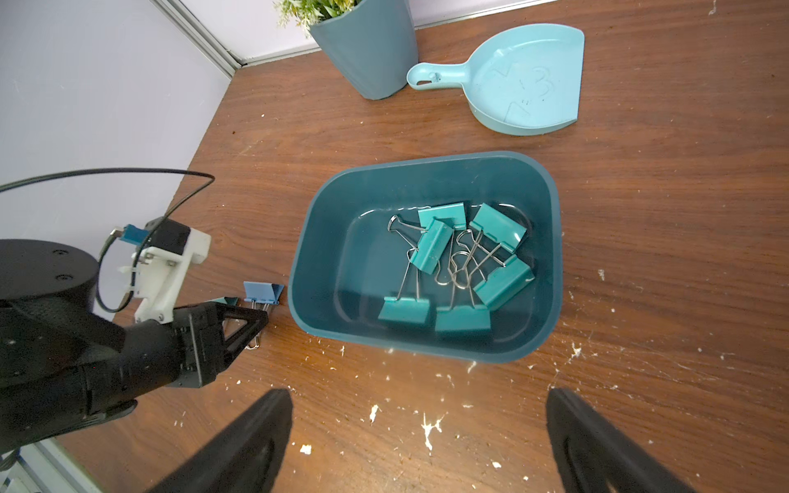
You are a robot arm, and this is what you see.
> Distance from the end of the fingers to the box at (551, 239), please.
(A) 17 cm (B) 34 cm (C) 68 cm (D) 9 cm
(A)
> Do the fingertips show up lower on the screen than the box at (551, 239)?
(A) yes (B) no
(A)
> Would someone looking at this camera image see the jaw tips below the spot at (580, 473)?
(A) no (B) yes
(A)
